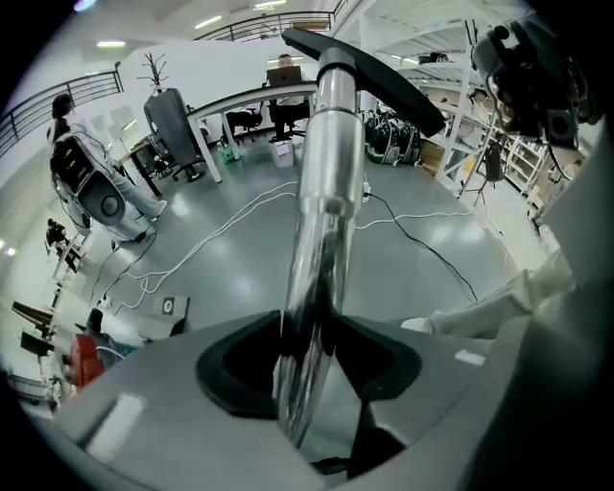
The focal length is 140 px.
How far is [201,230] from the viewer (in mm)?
906

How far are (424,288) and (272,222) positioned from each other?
0.877 meters

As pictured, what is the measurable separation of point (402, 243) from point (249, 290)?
2.637 feet

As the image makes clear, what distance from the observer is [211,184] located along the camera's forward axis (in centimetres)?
138.7

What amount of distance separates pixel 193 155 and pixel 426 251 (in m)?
2.468

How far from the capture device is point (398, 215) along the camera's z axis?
823 millimetres

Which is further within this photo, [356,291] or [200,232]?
[200,232]

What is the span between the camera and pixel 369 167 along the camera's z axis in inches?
50.07

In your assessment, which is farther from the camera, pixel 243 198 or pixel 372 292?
pixel 243 198

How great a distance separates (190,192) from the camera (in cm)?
136.5

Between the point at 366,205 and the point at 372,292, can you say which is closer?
the point at 372,292

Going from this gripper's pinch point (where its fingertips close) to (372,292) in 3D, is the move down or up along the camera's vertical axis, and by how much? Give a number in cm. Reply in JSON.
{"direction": "down", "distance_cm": 15.5}

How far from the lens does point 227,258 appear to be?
0.737m

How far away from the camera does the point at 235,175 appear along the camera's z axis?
4.727 ft

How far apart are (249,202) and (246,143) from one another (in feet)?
7.821

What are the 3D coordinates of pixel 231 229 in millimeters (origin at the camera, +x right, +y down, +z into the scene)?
(-484, -84, 874)

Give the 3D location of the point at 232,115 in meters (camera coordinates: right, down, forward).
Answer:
(-1.433, -2.470, 2.082)

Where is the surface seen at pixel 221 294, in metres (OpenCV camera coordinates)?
(-0.406, 0.249, 0.608)

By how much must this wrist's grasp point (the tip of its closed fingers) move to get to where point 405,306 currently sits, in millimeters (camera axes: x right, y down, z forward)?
(399, 211, 392)

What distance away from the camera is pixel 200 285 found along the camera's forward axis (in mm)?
644

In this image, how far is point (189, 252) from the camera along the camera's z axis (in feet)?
2.580

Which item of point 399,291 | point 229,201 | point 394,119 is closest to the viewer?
point 399,291

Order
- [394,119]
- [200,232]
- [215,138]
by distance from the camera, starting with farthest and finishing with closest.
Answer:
[215,138], [394,119], [200,232]

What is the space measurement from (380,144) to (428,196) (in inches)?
28.42

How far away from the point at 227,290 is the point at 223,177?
55.09 inches

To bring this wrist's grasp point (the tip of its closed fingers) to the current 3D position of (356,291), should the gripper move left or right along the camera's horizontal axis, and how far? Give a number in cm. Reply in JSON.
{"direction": "right", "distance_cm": 20.1}

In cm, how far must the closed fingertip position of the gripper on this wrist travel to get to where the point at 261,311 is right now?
53.9
